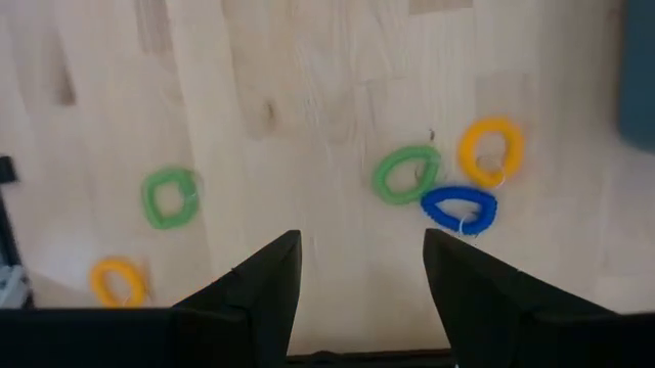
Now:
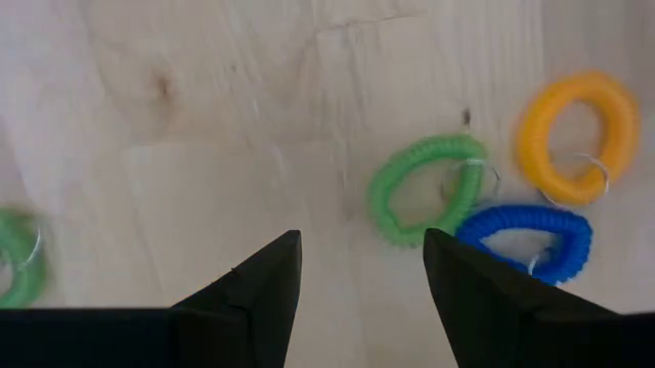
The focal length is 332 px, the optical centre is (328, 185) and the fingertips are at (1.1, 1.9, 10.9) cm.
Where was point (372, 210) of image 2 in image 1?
[375, 184]
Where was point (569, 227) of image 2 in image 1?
[485, 200]
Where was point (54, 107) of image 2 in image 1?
[213, 116]
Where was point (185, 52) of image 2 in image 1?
[283, 91]
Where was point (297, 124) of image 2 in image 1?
[339, 134]
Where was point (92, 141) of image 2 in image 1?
[230, 136]
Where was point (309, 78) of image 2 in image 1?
[347, 109]
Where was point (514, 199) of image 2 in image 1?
[456, 182]
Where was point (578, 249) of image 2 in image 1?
[490, 213]
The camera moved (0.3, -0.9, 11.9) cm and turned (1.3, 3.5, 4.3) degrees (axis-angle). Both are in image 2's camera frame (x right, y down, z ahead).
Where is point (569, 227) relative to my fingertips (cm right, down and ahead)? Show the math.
Match in image 1: (485, 200)
Lens distortion: small
Corrected for the turn = (485, 200) rotated by (-1.3, -3.5, -4.3) degrees = (462, 196)
Shift in x = 462 − 569 = -107 px
Pixels from centre = 462 − 328 = 134 px
Depth = (focal length × move right − pixels from centre × move ahead) ÷ shift = (332 × 0.3 − 134 × 11.9) ÷ (-107) = (99.6 − 1594.6) ÷ (-107) = -1495 ÷ (-107) = 14.0 cm
Right of the camera = (x − centre x) × depth ÷ focal length = (569 − 328) × 14.0 ÷ 332 = 10.2 cm
Down from the camera = (y − centre y) × depth ÷ focal length = (227 − 185) × 14.0 ÷ 332 = 1.8 cm
Offset = (right, down, depth) − fingertips = (10.2, 1.8, 14.0) − (1.1, 1.9, 10.9) = (9.1, -0.1, 3.1) cm
Would closing now pinch that exact spot? no
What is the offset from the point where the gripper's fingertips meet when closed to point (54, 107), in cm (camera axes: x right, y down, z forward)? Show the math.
Match in image 1: (213, 116)
Lens distortion: small
Corrected for the turn = (213, 116) rotated by (-1.3, -3.5, -4.3) degrees = (186, 132)
Shift in x = 186 − 54 = 132 px
Pixels from centre = 186 − 328 = -142 px
Depth = (focal length × move right − pixels from centre × move ahead) ÷ shift = (332 × 0.3 − (-142) × 11.9) ÷ 132 = (99.6 − (-1689.8)) ÷ 132 = 1789.4 ÷ 132 = 13.6 cm
Right of the camera ≈ -11.4 cm
Down from the camera ≈ -3.2 cm
Offset = (right, down, depth) − fingertips = (-11.4, -3.2, 13.6) − (1.1, 1.9, 10.9) = (-12.5, -5.1, 2.7) cm
Would closing now pinch that exact spot? no
